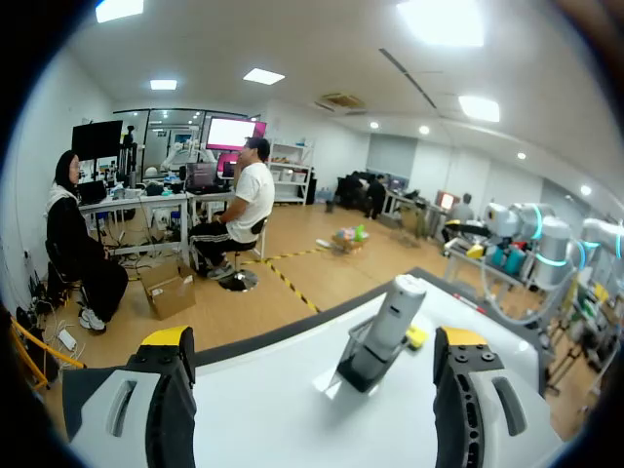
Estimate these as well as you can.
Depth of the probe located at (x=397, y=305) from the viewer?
0.23 meters.

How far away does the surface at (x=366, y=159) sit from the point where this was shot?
5.82 meters.

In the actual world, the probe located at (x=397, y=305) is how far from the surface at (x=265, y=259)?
2.15 meters.

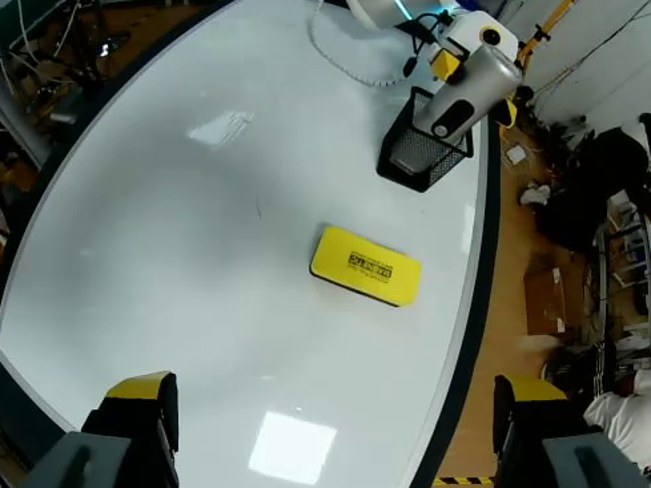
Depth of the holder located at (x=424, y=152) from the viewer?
0.27 meters.

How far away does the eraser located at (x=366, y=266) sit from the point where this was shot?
0.27 meters.

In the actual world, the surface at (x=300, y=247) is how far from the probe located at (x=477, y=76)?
0.24 meters.

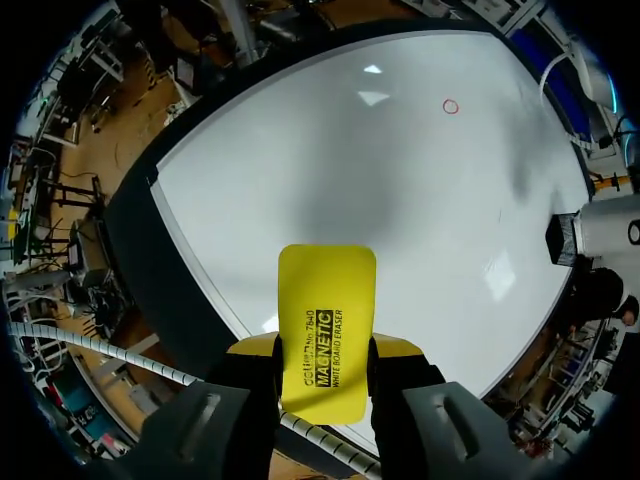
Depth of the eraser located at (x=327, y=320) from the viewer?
0.09 meters.

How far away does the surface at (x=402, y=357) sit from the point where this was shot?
0.07 meters.

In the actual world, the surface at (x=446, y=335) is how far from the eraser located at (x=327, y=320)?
0.20 meters.

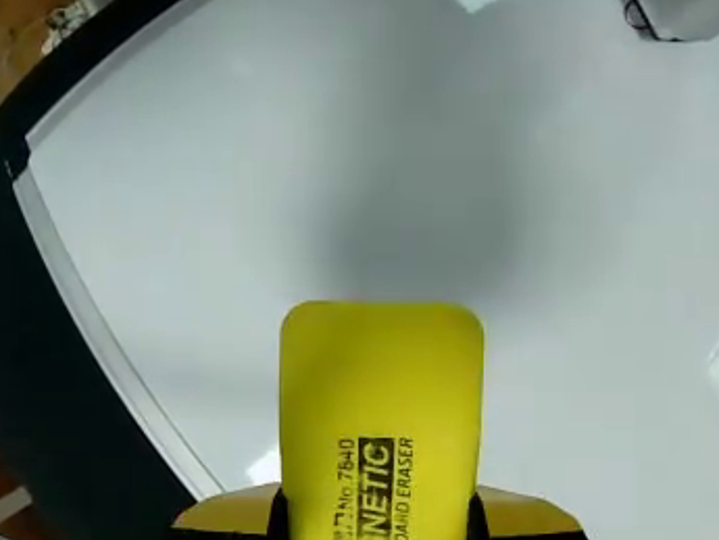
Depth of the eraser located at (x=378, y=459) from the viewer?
0.09 meters.

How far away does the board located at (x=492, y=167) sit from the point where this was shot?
0.20 meters.

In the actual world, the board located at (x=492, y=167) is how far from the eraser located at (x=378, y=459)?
0.16 meters.

